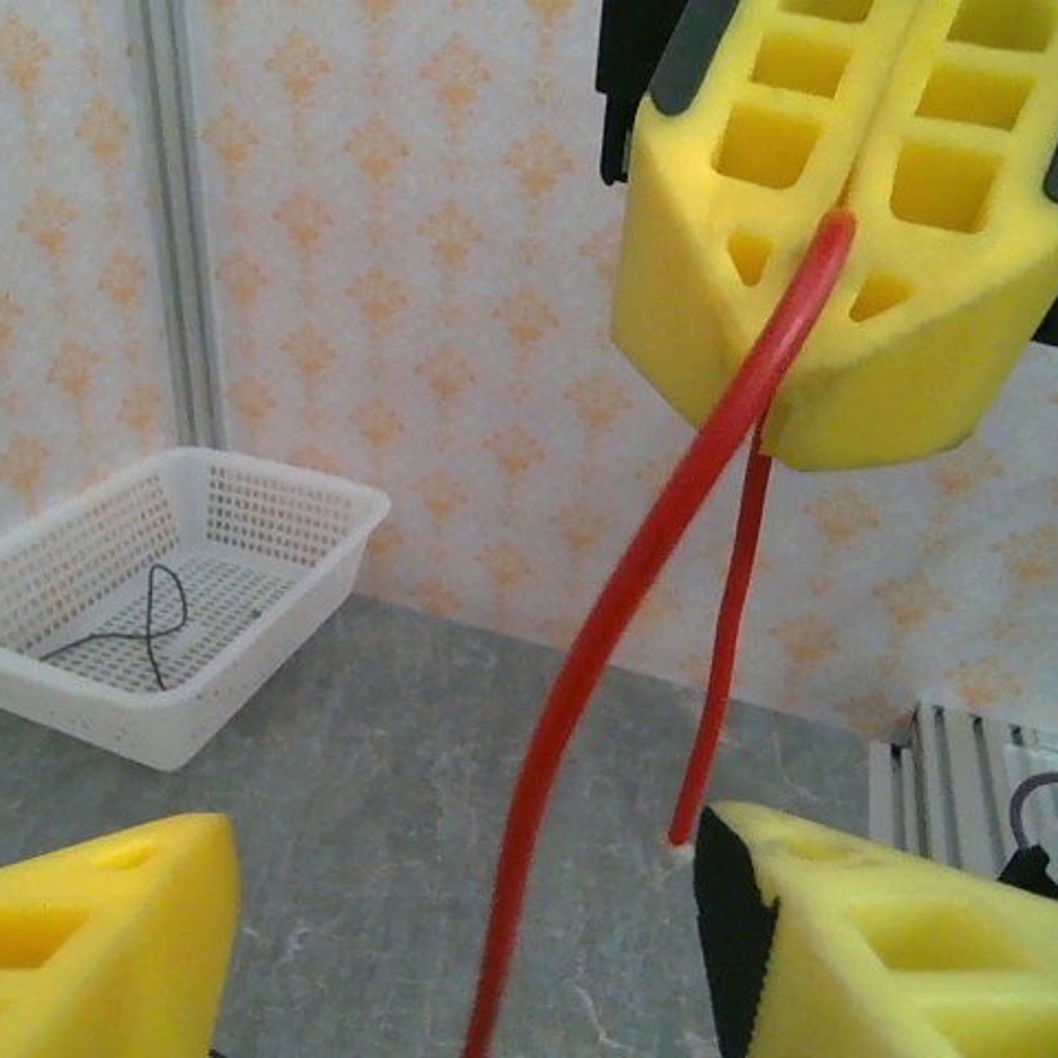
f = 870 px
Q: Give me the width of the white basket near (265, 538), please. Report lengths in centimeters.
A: Edge to edge, the white basket near (265, 538) spans 32.6 cm.
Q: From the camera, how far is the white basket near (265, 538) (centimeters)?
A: Along the camera's viewing axis, the white basket near (265, 538) is 88.2 cm out.
